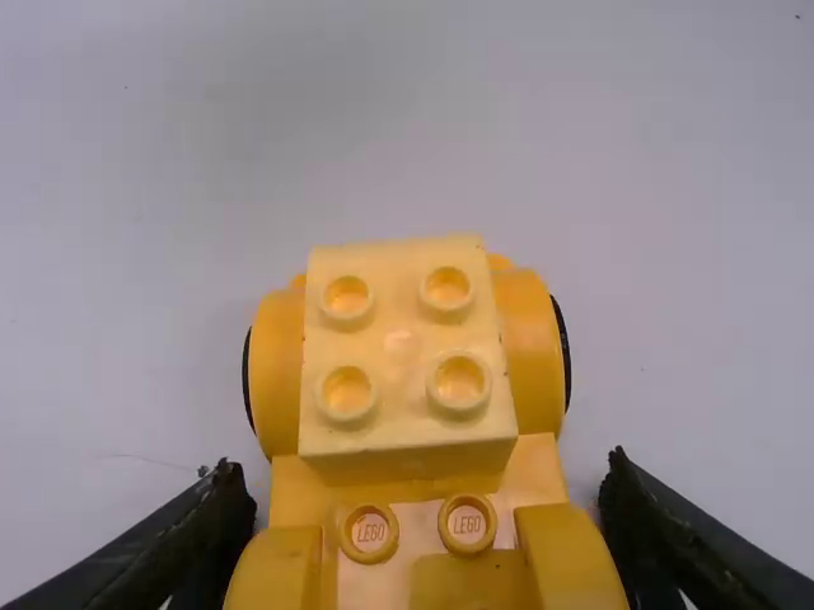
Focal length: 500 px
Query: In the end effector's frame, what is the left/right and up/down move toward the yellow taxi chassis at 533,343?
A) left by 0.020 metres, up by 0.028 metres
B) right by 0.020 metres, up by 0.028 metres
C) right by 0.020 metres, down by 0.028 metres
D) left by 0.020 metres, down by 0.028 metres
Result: B
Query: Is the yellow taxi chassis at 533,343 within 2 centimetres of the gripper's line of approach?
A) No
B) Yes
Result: A
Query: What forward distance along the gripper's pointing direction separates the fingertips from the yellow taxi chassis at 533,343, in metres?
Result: 0.007 metres
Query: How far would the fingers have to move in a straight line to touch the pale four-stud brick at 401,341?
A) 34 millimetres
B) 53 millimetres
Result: A
